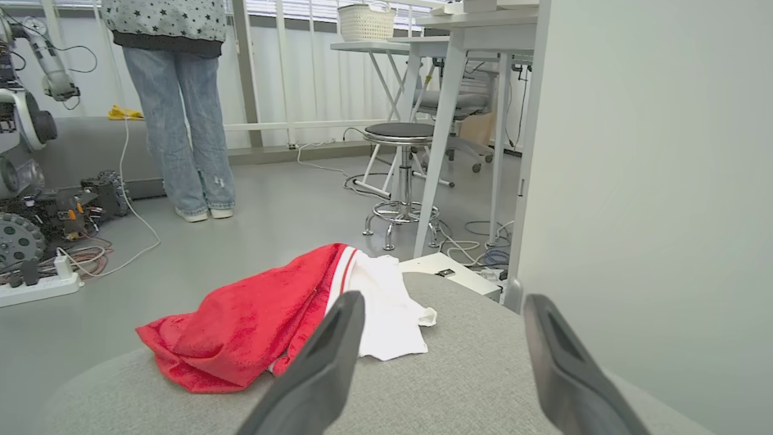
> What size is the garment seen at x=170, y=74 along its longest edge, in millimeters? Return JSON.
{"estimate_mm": 636}
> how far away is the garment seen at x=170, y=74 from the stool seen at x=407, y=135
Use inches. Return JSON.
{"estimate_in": 37}
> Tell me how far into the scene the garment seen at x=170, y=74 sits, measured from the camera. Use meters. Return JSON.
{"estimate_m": 1.48}
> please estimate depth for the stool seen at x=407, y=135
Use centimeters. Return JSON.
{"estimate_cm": 142}
